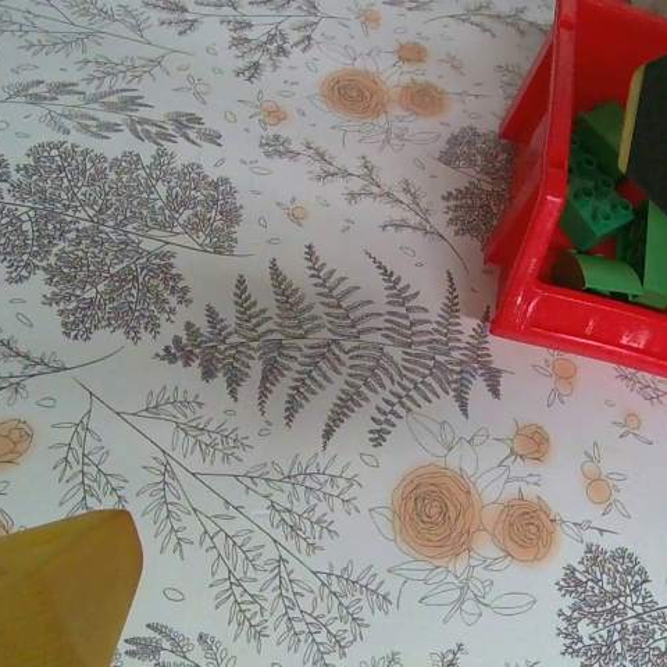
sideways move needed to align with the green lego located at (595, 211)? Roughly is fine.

4 inches to the right

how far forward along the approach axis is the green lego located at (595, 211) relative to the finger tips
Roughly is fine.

9 inches

